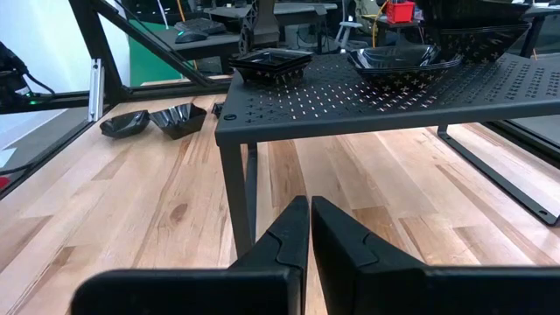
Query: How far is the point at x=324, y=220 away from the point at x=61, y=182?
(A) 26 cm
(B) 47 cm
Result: (B)
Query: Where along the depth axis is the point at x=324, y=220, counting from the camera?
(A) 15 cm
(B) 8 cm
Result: (B)
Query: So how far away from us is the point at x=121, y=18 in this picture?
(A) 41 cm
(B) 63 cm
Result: (B)
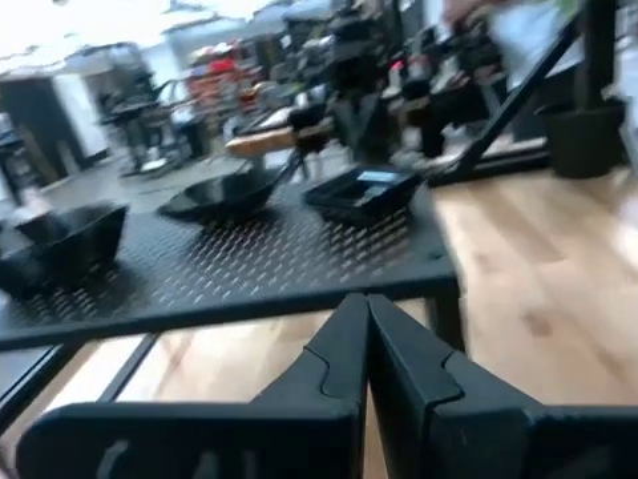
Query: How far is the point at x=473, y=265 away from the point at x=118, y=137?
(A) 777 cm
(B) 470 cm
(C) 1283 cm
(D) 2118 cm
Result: (B)
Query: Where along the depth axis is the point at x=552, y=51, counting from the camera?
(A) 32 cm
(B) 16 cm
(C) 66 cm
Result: (C)
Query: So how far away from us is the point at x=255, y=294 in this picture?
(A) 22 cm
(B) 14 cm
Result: (A)
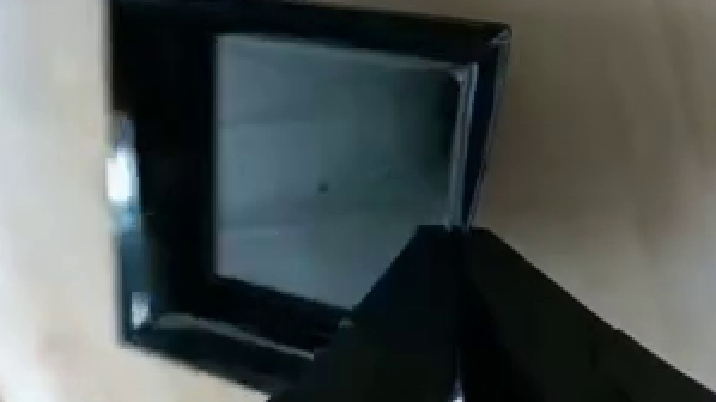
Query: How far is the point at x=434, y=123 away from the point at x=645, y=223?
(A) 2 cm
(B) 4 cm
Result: (B)
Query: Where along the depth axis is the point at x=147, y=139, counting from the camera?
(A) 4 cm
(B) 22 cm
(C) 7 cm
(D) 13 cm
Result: (D)
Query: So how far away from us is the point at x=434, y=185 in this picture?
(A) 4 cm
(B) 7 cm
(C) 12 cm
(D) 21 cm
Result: (C)
